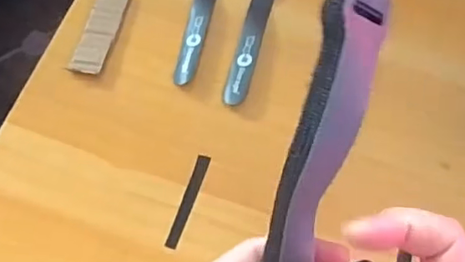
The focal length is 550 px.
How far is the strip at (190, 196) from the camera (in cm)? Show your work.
Edges: (205, 156), (170, 249)
Real size ≈ 7.3 cm
Size in pixels = sqrt((205 - 170)^2 + (249 - 156)^2) = 99 px
Depth = focal length * real size / size in pixels = 550 * 7.3 / 99 = 40.6 cm
